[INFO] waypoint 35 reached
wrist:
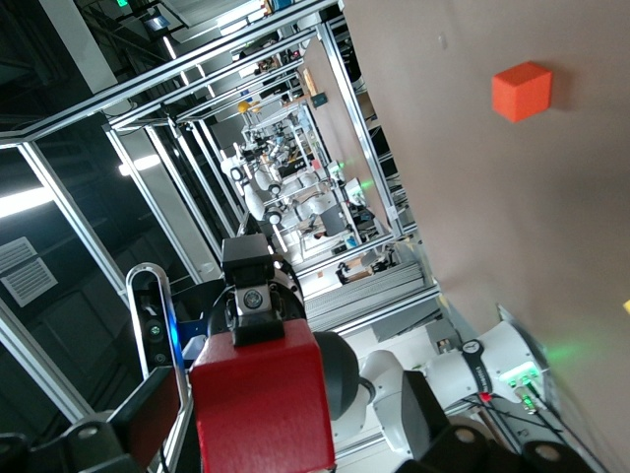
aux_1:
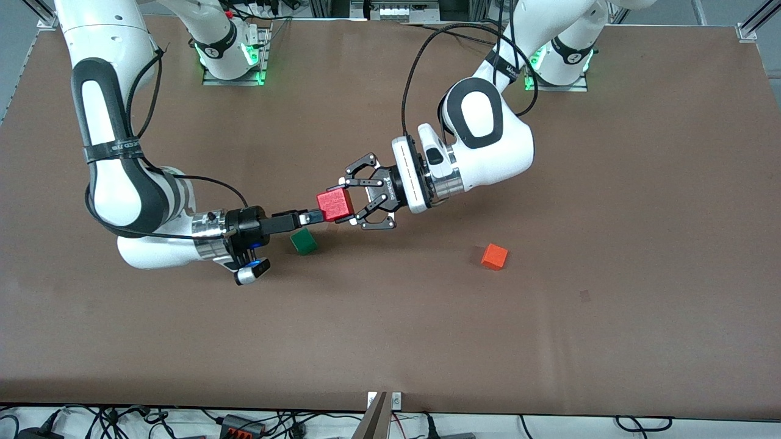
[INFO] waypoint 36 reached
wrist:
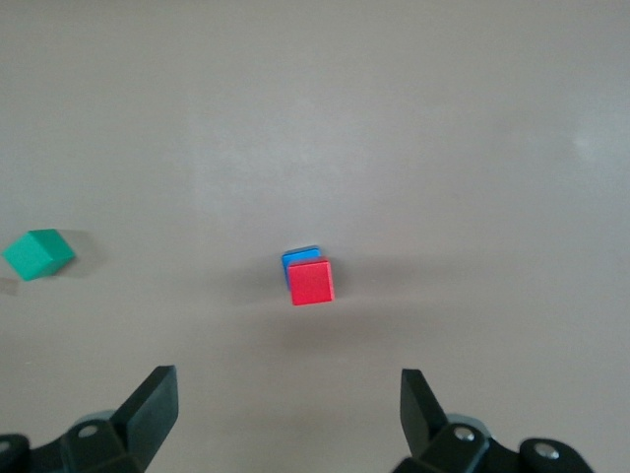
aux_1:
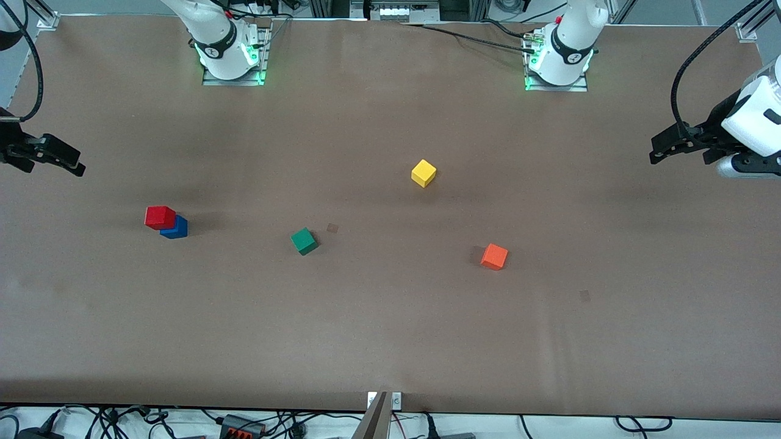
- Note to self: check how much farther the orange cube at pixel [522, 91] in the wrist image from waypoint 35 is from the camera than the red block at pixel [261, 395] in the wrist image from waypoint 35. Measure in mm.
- About 311 millimetres.
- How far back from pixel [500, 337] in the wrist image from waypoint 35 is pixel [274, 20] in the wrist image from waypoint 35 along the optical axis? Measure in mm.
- Pixel [274, 20] in the wrist image from waypoint 35 sits 349 millimetres further back.
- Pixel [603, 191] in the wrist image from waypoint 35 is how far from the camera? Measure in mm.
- Depth: 454 millimetres.
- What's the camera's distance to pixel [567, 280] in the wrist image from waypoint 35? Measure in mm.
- 615 millimetres, roughly.
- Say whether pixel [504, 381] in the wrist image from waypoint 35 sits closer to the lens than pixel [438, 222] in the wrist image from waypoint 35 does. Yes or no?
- yes
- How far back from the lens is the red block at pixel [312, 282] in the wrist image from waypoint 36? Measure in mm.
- It's 446 millimetres away.
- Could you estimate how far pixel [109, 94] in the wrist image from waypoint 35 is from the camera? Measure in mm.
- About 1249 millimetres.
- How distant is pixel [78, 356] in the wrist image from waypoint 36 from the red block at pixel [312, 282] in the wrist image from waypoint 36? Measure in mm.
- Estimated: 381 millimetres.
